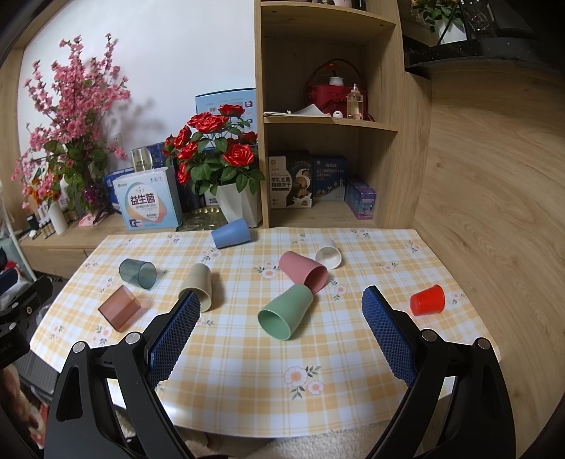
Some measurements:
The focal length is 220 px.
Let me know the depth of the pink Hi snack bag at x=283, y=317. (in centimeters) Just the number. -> not visible
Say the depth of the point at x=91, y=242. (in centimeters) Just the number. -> 74.6
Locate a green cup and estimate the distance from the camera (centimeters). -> x=286, y=311, 35.9cm
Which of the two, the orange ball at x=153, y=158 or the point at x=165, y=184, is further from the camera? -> orange ball not found
